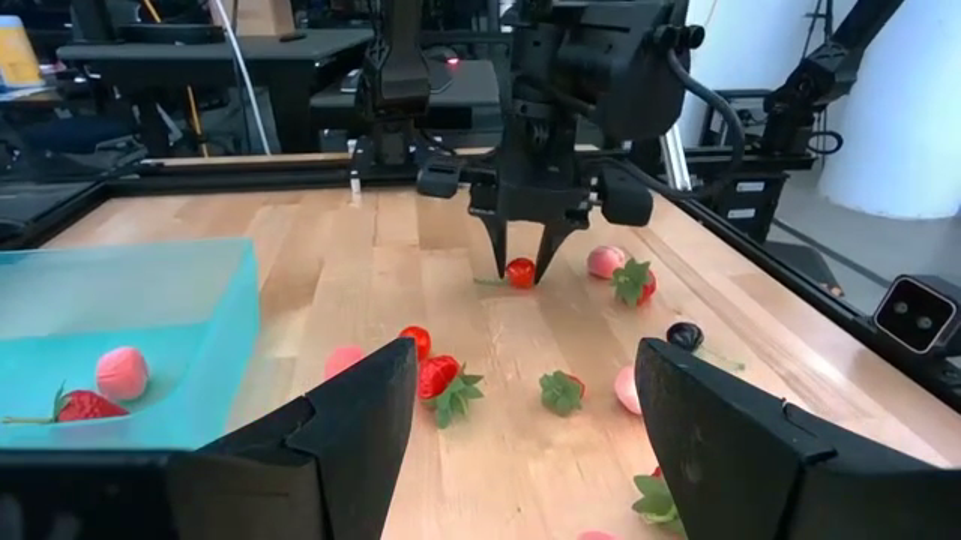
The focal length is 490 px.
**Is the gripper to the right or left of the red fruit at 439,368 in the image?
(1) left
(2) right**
(2) right

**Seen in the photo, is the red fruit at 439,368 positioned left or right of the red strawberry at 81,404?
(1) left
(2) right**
(2) right

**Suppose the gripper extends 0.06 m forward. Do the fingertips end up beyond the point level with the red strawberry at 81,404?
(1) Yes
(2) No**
(2) No

